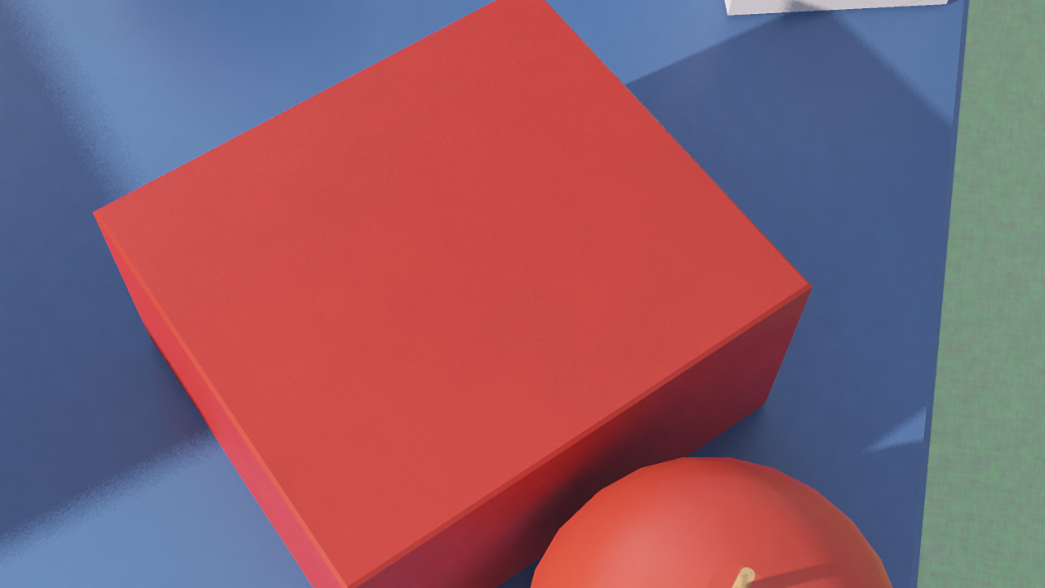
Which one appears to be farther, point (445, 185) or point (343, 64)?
point (343, 64)

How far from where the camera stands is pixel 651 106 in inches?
14.45

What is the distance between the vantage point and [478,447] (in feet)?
0.840

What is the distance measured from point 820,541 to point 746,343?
4.9 centimetres

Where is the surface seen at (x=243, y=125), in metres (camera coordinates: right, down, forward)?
(-0.073, -0.044, 0.361)

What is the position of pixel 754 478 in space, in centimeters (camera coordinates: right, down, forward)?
(4.3, 3.4, 25.3)

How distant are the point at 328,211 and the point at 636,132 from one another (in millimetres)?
67

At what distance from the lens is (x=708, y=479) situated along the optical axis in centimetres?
25.0

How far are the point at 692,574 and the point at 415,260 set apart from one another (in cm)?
8.5

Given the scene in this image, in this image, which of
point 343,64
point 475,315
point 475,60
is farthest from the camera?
point 343,64

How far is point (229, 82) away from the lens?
0.368m

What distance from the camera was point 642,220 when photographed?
0.924 feet

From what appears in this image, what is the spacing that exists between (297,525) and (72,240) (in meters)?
0.126

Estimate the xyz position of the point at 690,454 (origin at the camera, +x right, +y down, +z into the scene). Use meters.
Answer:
(0.039, 0.037, 0.316)

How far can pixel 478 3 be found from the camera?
38.4 centimetres

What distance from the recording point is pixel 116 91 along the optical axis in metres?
0.366

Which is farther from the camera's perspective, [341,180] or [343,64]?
[343,64]

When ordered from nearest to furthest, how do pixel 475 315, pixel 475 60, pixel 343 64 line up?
pixel 475 315
pixel 475 60
pixel 343 64

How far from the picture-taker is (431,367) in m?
0.264

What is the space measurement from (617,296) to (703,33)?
5.23 inches

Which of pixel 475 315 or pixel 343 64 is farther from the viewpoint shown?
pixel 343 64

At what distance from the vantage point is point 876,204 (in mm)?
353

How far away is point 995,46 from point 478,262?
1345mm
